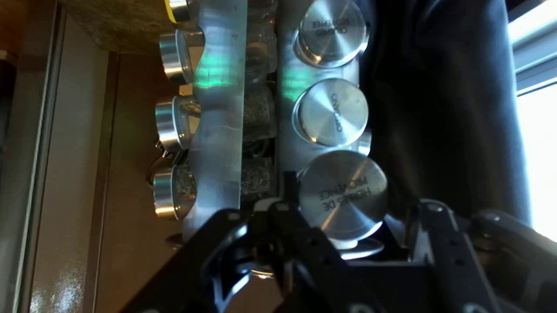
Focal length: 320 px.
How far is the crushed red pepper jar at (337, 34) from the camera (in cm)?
21.9
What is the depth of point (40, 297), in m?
0.620
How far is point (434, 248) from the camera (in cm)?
9.3
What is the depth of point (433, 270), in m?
0.087
